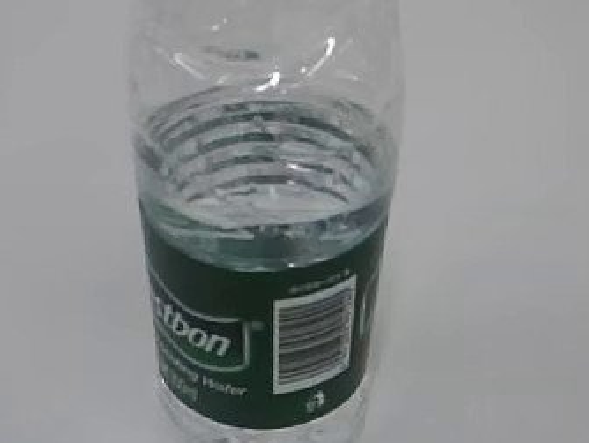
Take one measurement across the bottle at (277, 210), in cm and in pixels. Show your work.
True size ≈ 5.5 cm
Opposite edges: (140, 210), (388, 210)
Size in the image = 388 − 140 = 248 px
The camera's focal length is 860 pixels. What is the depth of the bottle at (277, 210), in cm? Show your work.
Distance from the camera = focal length × true size / size in the image = 860 × 5.5 / 248 = 19.1 cm
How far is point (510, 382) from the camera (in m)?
0.27
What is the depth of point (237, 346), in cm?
19.7
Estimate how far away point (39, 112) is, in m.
0.37
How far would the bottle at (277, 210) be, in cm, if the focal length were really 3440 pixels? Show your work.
Distance from the camera = focal length × true size / size in the image = 3440 × 5.5 / 248 = 76.3 cm
